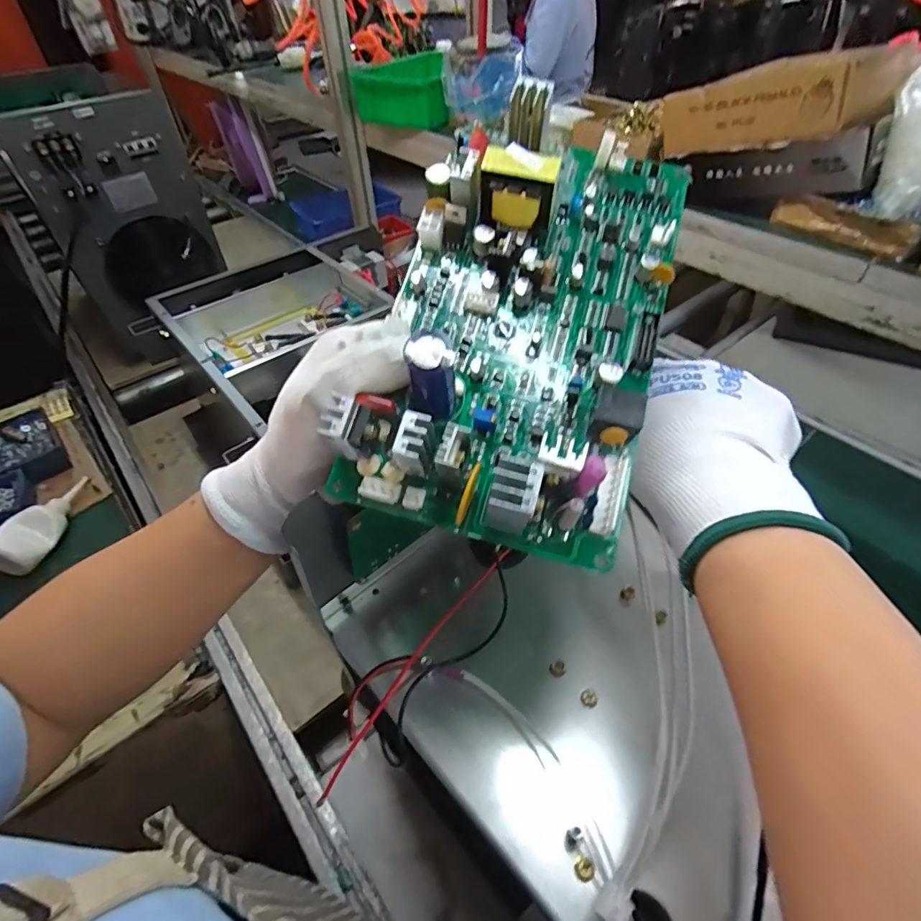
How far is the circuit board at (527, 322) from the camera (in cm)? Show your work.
Endpoints: (607, 128), (515, 550)
Physical size ≈ 18.1 cm
Size in the image = √((607 - 515)² + (550 - 128)²) = 432 px
Focal length ≈ 500 px
Distance from the camera = focal length · physical size / size in the image = 500 · 18.1 / 432 = 20.9 cm
